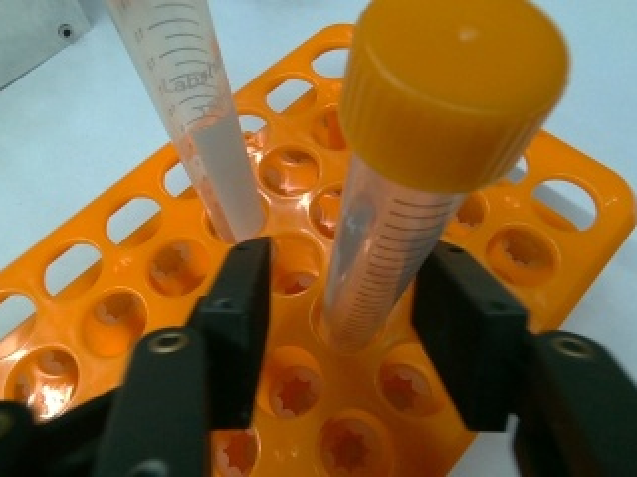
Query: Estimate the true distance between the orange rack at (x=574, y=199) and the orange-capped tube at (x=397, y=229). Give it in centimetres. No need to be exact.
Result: 16
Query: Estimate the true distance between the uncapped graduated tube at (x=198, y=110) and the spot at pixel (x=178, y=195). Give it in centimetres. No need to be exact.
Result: 6
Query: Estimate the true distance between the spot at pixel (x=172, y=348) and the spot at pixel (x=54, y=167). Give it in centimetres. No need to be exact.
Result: 18
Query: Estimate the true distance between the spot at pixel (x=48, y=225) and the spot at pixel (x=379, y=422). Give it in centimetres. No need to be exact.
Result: 16
